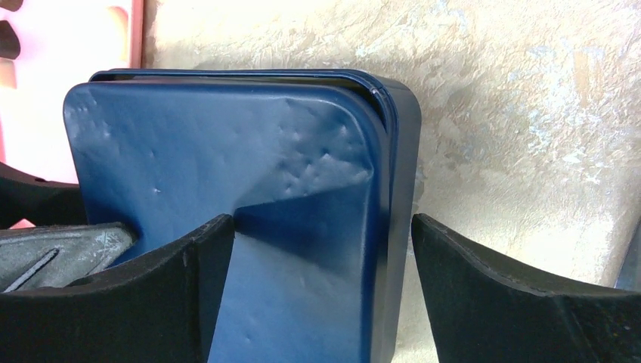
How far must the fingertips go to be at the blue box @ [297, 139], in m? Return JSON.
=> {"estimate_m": 0.044}
